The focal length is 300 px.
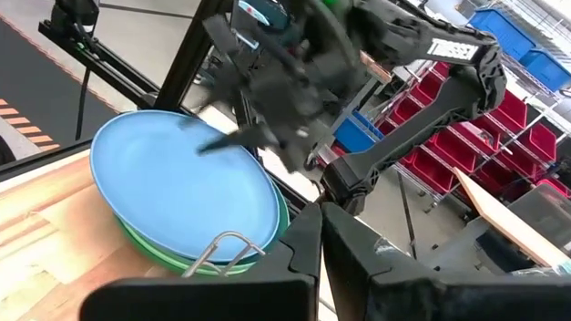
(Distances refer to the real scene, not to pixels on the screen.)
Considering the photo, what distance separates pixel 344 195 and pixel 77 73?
75.94 inches

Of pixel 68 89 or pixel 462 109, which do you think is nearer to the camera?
pixel 462 109

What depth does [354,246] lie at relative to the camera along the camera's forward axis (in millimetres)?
69

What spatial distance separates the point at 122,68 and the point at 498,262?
2795 mm

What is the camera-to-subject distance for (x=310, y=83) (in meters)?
0.312

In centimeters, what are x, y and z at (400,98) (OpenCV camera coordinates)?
(125.4, -68.0, 320.1)

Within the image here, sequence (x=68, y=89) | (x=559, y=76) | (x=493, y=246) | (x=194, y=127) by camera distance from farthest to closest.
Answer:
(x=559, y=76) > (x=493, y=246) > (x=68, y=89) > (x=194, y=127)

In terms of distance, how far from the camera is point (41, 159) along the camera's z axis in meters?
0.374

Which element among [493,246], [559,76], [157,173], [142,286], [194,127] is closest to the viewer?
[142,286]

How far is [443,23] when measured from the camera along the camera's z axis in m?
0.399

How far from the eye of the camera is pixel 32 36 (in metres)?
1.780

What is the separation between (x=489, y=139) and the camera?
10.389 feet

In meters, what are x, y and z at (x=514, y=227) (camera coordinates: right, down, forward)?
(1.540, 0.449, 1.939)

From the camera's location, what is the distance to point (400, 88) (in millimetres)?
3245

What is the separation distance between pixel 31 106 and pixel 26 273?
1533 mm

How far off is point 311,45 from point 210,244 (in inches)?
9.81

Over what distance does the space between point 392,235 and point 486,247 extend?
711 mm

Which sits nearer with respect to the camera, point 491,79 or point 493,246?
point 491,79

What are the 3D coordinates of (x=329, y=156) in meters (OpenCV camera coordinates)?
(0.376, -0.035, 2.532)

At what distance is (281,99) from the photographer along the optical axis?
29.9 centimetres

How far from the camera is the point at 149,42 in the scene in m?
2.629

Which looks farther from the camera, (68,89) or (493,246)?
(493,246)

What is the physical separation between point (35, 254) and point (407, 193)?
3.581 m
